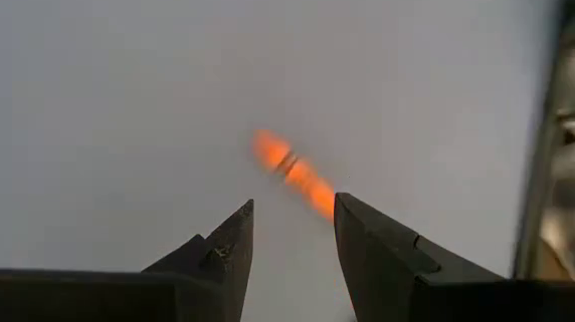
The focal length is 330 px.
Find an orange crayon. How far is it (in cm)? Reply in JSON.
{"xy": [280, 161], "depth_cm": 17.6}
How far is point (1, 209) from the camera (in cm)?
13.5
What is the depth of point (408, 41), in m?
0.205
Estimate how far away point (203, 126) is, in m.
0.163
